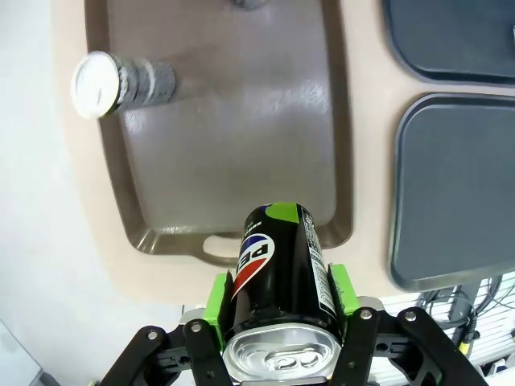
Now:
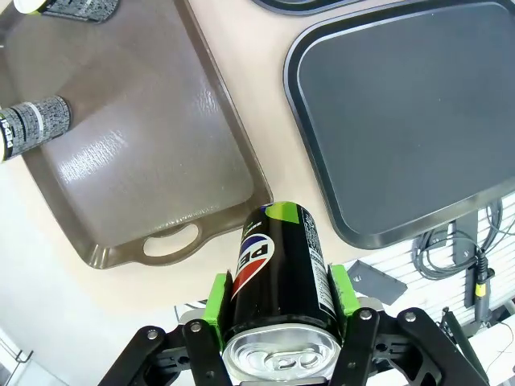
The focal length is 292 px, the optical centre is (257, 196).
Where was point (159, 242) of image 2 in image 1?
[218, 242]
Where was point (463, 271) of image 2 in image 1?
[453, 328]
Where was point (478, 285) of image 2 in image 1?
[463, 344]
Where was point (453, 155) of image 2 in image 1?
[492, 229]
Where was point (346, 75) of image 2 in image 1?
[441, 142]
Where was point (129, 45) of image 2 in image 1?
[264, 43]
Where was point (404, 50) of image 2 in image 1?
[486, 135]
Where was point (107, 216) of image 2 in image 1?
[172, 202]
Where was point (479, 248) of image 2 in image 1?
[473, 310]
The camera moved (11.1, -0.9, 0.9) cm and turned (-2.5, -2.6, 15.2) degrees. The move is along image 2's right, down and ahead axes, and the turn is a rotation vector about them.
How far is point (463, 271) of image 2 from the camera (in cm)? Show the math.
Same point in image 1: (453, 328)
Lens distortion: too large to triangulate
Estimated depth: about 55.6 cm
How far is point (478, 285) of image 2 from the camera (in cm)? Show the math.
Same point in image 1: (463, 344)
Lens distortion: too large to triangulate
Estimated depth: about 53.2 cm
